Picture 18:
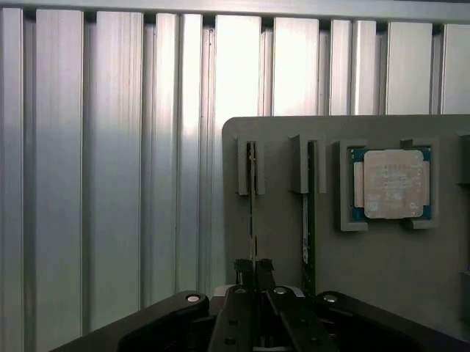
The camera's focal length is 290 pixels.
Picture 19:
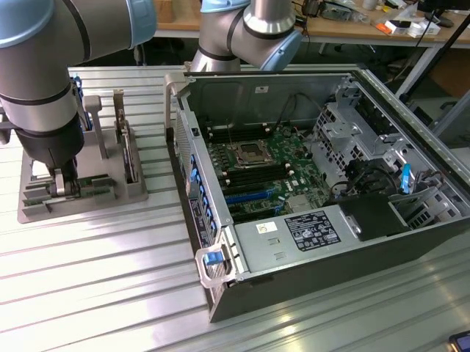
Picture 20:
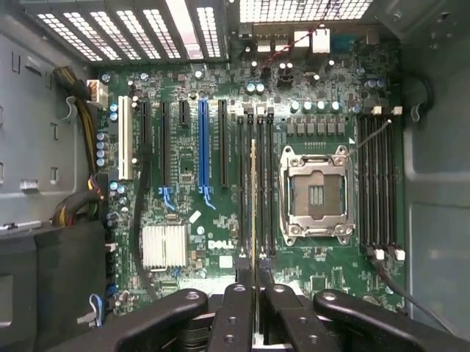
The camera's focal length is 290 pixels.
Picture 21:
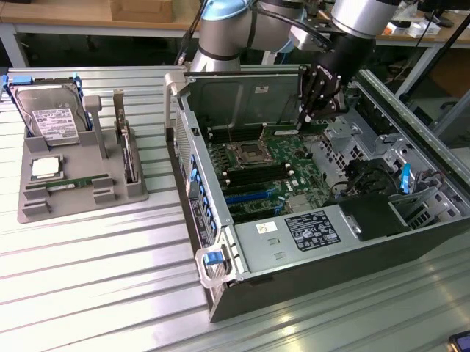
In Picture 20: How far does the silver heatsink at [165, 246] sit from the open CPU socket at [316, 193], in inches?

6.6 inches

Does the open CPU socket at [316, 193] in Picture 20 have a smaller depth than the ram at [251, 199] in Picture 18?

no

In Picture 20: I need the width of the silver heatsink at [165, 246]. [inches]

1.8 inches

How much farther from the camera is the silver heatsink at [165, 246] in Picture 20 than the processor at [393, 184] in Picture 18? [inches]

4.9 inches

